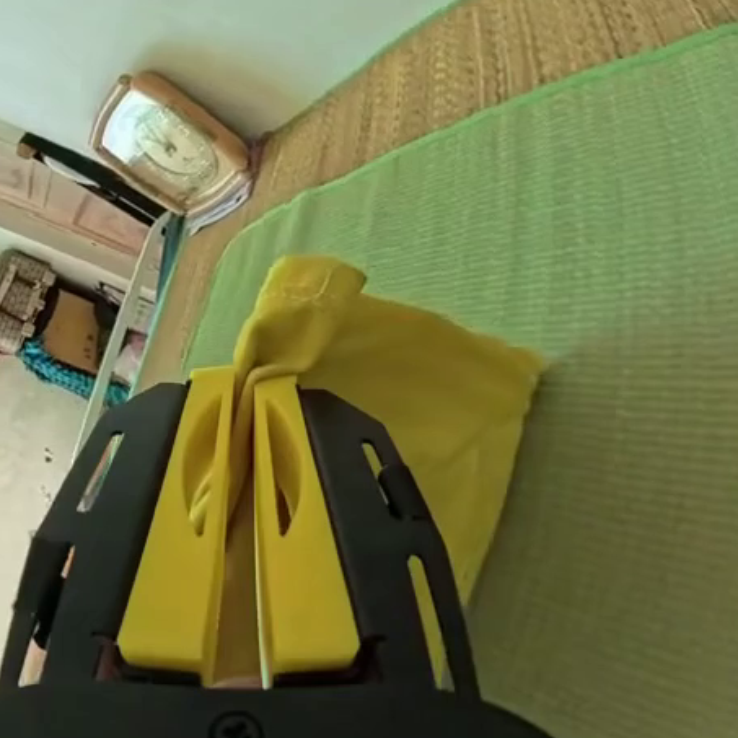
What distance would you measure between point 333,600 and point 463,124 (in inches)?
21.13

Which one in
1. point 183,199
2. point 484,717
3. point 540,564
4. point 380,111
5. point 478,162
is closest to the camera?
point 484,717

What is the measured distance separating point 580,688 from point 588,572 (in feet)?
0.230

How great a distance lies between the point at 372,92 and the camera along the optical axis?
651 mm

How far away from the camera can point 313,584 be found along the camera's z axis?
0.222 feet

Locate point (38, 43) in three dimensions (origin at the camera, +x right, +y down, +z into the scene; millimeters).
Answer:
(-607, -680, 615)

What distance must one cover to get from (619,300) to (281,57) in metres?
0.690

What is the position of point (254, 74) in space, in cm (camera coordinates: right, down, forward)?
(-17.9, -54.7, 73.0)

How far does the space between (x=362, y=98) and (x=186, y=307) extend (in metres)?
0.579

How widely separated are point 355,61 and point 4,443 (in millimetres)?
2925

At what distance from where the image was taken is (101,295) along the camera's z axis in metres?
2.150

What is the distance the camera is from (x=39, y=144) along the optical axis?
3.147 feet

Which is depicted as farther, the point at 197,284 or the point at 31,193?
the point at 31,193

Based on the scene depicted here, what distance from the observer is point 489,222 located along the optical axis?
42.8cm

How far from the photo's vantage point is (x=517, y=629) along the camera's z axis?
27.3 cm

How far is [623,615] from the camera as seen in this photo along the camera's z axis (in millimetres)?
229

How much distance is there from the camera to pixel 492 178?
0.438 m

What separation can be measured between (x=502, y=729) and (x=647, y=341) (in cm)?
30.7

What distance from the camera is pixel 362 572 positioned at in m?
0.071

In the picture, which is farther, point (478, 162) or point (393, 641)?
point (478, 162)

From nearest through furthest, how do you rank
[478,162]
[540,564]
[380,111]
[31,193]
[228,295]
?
[540,564]
[478,162]
[380,111]
[228,295]
[31,193]

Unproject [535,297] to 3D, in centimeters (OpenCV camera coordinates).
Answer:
(13.8, -5.8, 37.1)

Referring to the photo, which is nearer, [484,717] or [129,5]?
[484,717]
